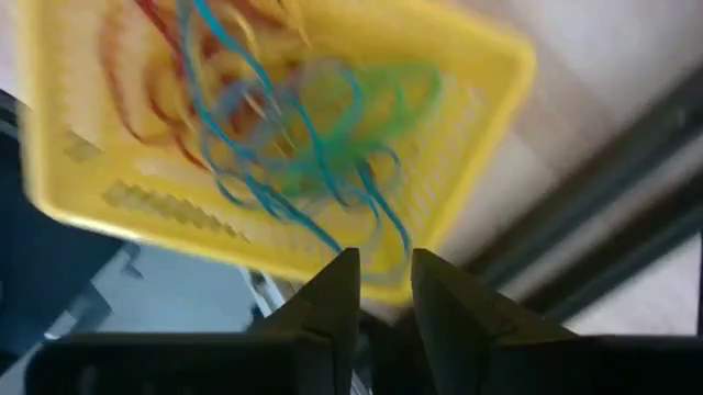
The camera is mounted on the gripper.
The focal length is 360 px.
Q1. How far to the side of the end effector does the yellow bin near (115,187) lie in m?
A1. 0.113 meters left

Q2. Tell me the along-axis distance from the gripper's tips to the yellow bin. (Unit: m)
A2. about 0.048 meters

